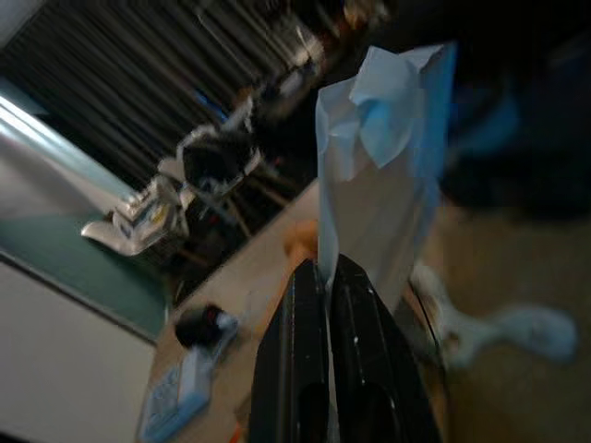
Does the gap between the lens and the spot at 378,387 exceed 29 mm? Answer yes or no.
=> Yes.
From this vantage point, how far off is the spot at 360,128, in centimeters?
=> Approximately 11.6 cm.
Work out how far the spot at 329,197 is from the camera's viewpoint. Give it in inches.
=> Approximately 4.2 in.
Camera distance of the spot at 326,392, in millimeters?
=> Approximately 65 mm.
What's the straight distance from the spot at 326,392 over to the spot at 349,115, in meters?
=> Approximately 0.082 m.
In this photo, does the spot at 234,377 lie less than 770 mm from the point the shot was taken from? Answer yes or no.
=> Yes.
